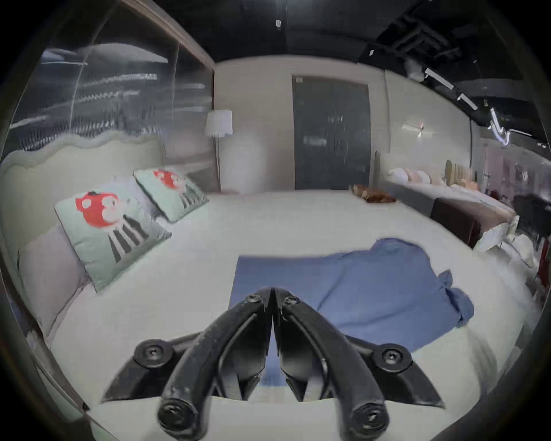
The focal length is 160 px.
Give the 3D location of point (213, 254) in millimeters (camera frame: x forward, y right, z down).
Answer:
(504, -206, 114)

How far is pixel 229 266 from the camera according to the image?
45.3 cm

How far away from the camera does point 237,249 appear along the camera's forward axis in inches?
21.15

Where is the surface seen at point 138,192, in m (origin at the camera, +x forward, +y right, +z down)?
(0.708, -0.782, -0.159)

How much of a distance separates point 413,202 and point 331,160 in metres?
1.549

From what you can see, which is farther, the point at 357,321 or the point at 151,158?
the point at 151,158

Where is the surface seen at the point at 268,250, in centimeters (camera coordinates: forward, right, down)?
(52.2, -2.3, 9.8)

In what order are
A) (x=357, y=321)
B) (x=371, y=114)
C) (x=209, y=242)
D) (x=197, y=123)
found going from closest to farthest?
(x=357, y=321) → (x=209, y=242) → (x=197, y=123) → (x=371, y=114)

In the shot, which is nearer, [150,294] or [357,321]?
[357,321]

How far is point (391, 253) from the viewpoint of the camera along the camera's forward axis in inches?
16.82

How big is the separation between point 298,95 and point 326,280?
294.5 centimetres

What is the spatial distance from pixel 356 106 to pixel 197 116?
104.53 inches

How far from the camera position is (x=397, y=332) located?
20.8 centimetres

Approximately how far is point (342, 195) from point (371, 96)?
2.664 m

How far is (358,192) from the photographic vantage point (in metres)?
1.103

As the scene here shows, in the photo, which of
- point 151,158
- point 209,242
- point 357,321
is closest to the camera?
point 357,321

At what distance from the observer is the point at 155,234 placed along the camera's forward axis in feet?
1.771

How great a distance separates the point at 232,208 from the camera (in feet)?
3.065

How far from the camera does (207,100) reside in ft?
6.831

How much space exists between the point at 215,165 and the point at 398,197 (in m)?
3.041

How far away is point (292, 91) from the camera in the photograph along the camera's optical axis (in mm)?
2211

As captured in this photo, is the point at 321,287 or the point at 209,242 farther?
the point at 209,242

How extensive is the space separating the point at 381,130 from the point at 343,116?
829mm
